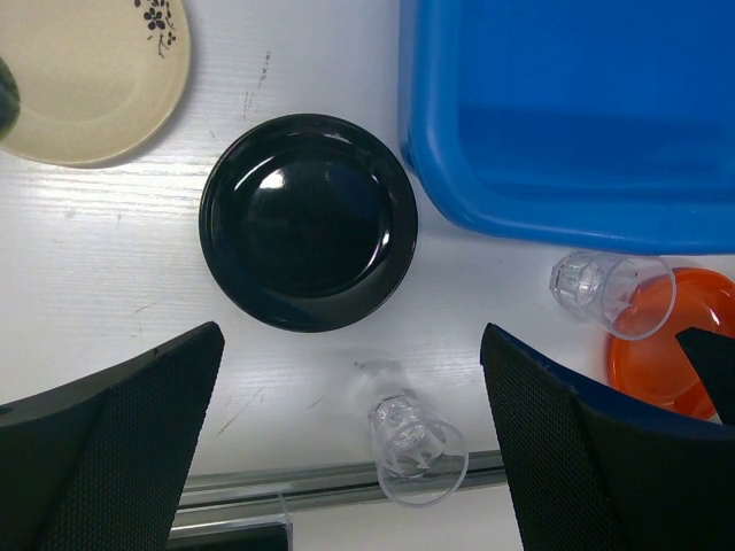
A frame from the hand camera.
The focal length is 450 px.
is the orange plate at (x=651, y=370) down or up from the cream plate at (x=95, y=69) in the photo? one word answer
Down.
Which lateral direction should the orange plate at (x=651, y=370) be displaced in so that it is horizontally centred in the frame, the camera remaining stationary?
Left.
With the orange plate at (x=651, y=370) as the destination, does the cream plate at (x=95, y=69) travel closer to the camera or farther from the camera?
Farther.
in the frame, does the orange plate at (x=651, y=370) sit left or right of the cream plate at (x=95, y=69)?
Right.
